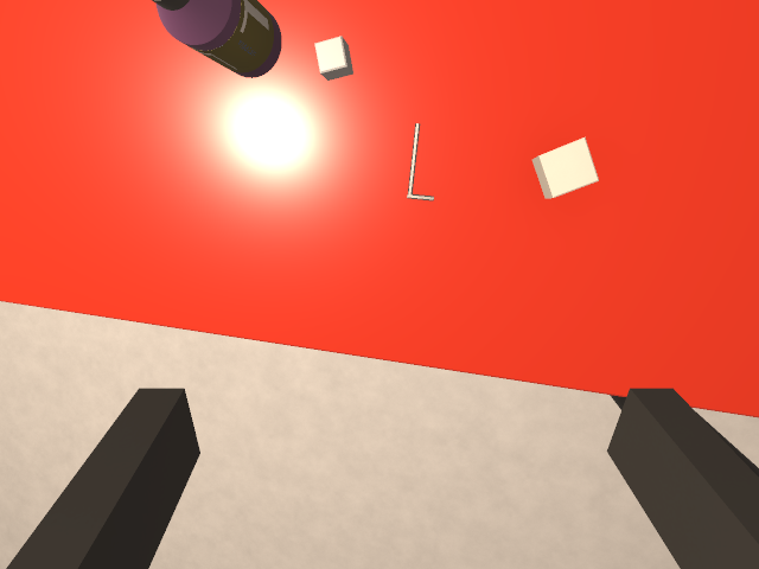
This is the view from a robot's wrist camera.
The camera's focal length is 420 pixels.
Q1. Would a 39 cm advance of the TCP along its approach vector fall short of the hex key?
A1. No.

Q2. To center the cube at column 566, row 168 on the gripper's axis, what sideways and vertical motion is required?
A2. Right: 12.6 cm, up: 2.1 cm.

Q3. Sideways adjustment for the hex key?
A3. Right: 2.5 cm.

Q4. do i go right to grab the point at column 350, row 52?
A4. No.

